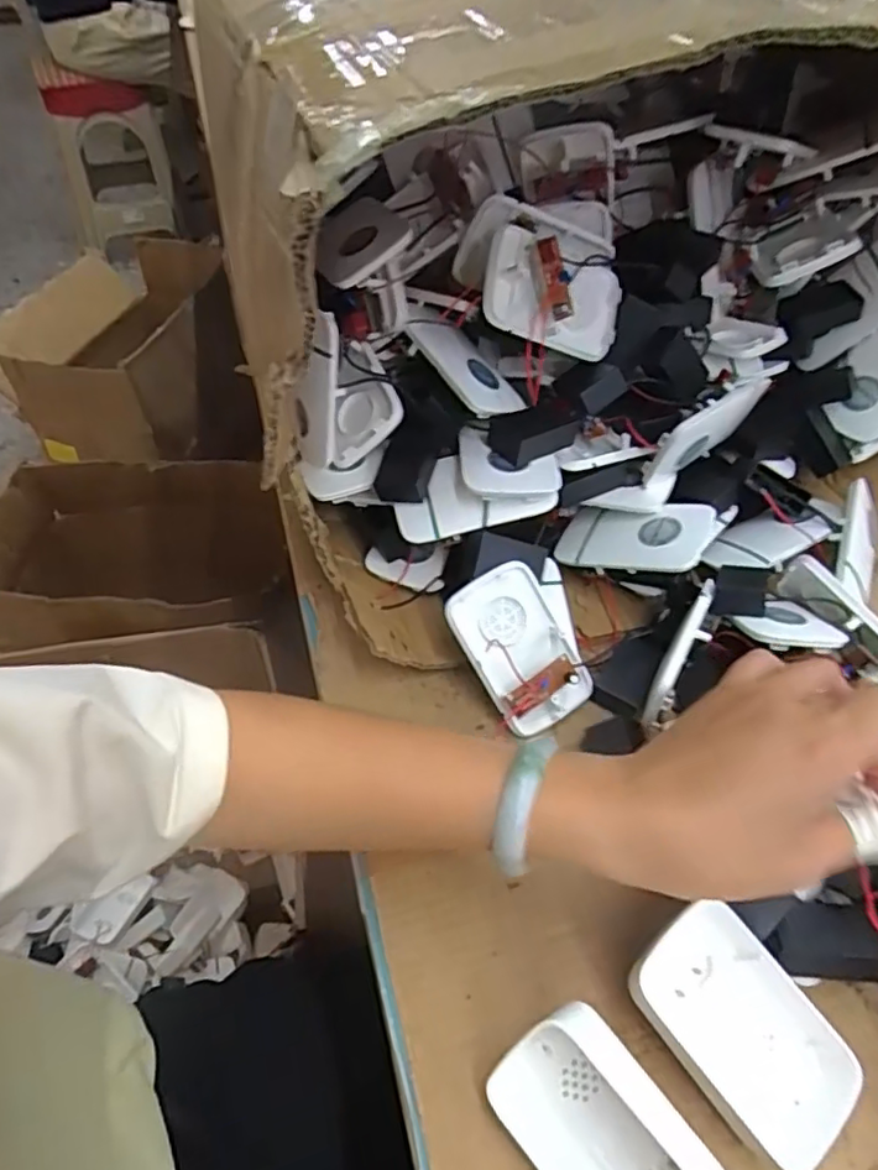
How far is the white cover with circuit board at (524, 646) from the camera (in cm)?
42.1
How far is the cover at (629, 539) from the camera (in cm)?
46.8
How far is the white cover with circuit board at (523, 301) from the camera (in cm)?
42.8
